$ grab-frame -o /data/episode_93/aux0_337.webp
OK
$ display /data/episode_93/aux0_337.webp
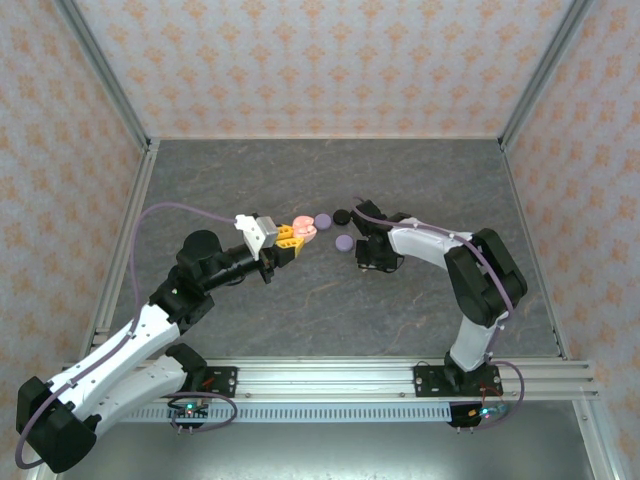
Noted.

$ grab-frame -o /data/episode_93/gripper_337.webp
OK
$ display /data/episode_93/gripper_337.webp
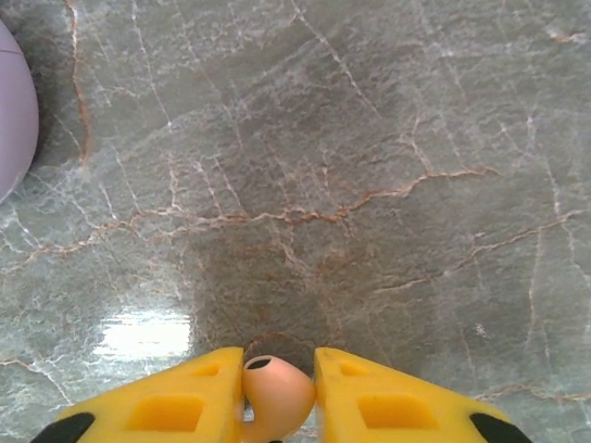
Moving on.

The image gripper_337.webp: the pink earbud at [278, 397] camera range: 86 mm
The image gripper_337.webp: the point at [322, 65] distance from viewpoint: 79 mm
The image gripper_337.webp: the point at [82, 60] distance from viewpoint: 81 mm
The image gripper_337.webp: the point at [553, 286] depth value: 89 mm
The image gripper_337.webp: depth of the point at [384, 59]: 78 mm
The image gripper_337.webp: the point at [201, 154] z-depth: 85 mm
